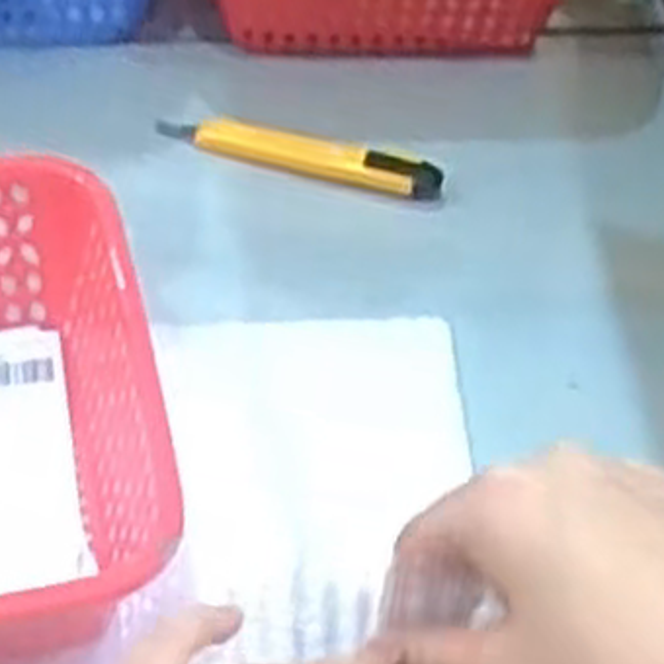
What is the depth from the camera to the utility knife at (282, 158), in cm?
76.9
